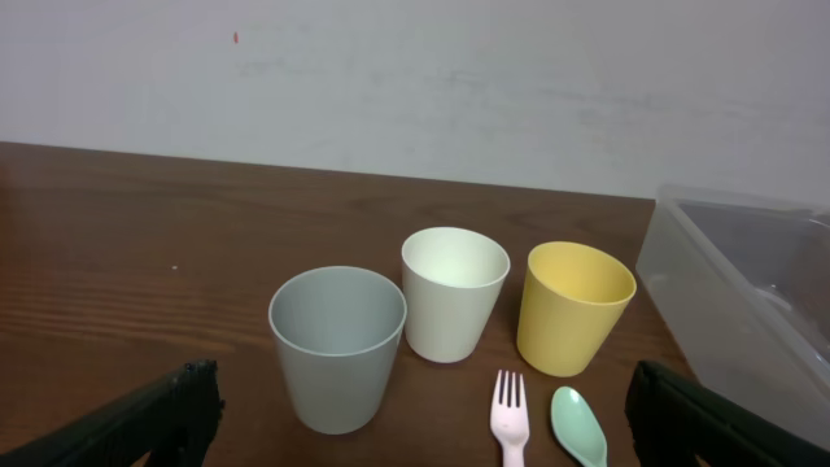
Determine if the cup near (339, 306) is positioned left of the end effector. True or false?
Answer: True.
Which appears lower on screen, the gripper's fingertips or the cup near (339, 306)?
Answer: The gripper's fingertips.
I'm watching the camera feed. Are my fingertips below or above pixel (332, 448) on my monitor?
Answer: Above.
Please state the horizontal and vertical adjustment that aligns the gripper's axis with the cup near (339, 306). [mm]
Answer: 53 left, 97 down
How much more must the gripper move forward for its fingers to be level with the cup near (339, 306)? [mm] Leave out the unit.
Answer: 163
